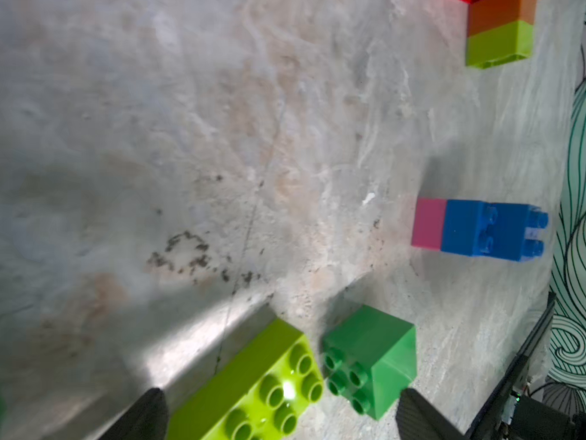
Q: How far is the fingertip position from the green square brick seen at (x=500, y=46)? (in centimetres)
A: approx 25.1 centimetres
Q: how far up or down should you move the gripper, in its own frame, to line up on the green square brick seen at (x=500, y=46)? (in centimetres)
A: up: 10.6 centimetres
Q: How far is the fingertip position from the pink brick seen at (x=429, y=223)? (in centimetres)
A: approx 14.9 centimetres
